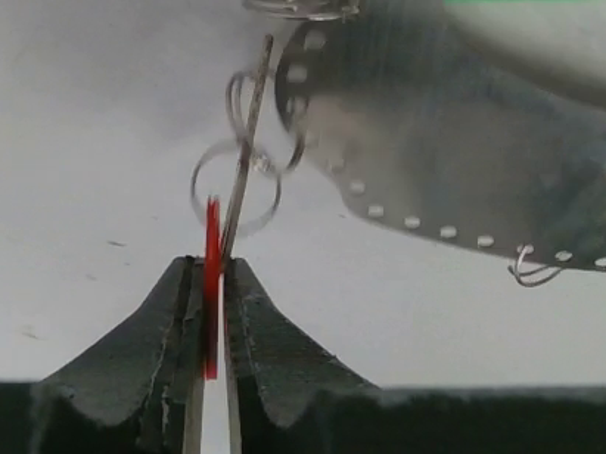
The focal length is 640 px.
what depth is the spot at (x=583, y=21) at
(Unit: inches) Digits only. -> 4.9
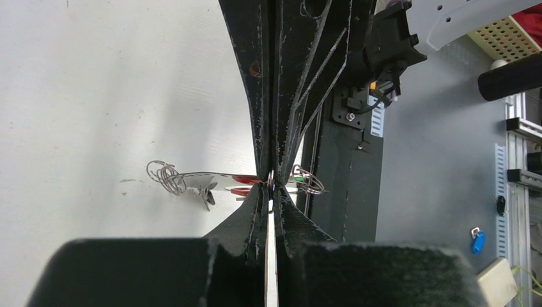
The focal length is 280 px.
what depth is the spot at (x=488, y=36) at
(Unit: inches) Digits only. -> 25.2
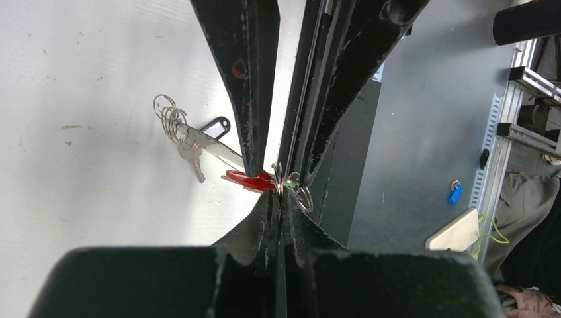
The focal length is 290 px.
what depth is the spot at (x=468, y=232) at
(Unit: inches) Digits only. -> 25.0
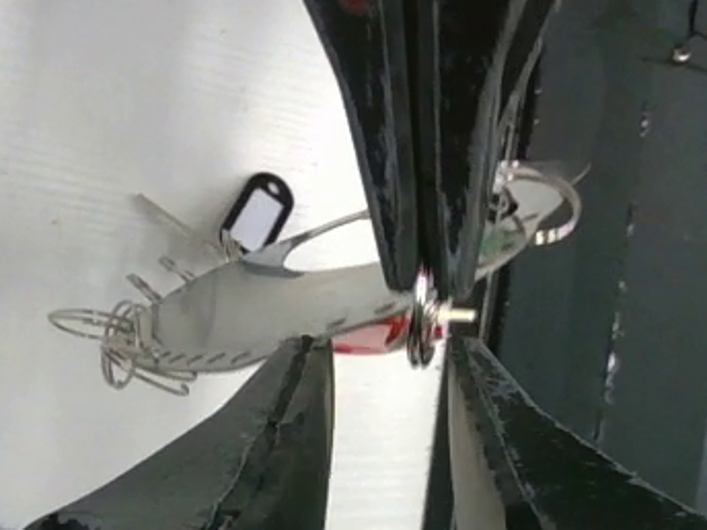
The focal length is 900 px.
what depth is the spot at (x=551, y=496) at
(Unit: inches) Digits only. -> 3.2
